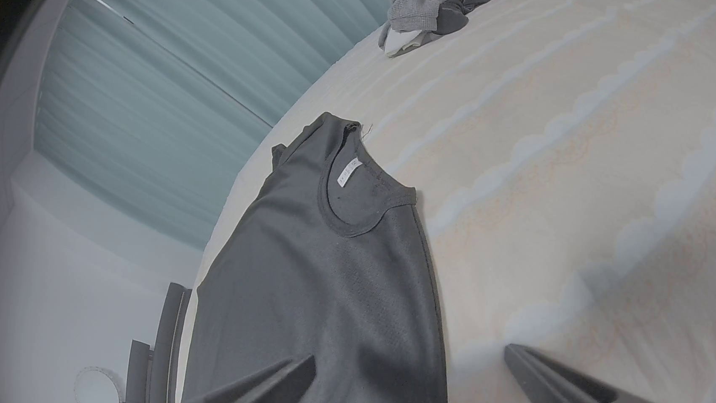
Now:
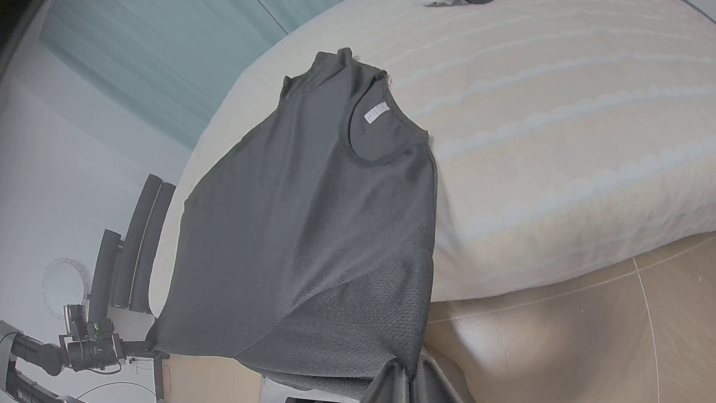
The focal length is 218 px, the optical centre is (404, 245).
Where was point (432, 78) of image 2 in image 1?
[432, 152]
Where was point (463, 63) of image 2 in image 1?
[474, 111]
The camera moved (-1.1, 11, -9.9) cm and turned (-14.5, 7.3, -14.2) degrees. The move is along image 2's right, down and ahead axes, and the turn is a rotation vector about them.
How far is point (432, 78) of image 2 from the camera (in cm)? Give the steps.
Match in image 1: (432, 152)
Lens distortion: too large to triangulate
Depth by eye ≈ 23.6 cm
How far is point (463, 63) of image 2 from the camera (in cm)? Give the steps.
Match in image 1: (474, 111)
Lens distortion: too large to triangulate
Depth by eye ≈ 22.7 cm
